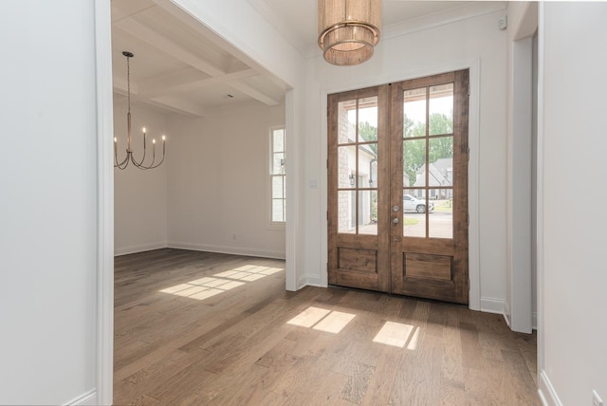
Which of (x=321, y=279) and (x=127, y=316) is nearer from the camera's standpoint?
(x=127, y=316)

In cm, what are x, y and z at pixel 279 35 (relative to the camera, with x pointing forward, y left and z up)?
(329, 27, 190)

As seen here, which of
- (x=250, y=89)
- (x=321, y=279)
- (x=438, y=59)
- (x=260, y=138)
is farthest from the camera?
(x=260, y=138)

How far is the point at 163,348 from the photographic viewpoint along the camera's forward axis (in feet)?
7.39

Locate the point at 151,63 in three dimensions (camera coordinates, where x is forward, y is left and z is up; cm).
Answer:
(423, 223, 205)

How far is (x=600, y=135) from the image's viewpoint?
112cm

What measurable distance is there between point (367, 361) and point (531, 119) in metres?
2.42

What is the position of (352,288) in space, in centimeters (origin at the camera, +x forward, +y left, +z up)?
(368, -62, -109)

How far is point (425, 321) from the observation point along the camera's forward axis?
274cm

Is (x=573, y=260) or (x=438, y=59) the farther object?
(x=438, y=59)

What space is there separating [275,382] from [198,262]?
387 cm

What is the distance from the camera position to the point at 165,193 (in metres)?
6.83

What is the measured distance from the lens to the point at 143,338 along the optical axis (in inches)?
95.6

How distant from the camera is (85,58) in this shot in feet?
4.83

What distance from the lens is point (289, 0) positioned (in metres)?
2.92

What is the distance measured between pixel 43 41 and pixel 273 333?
94.5 inches

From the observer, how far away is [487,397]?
5.51ft

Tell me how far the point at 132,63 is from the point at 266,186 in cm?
290

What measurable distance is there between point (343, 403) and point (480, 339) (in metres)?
1.43

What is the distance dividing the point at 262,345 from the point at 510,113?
9.65ft

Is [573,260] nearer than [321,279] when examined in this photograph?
Yes

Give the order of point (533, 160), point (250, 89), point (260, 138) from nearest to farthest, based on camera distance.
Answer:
1. point (533, 160)
2. point (250, 89)
3. point (260, 138)

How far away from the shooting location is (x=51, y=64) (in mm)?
1343
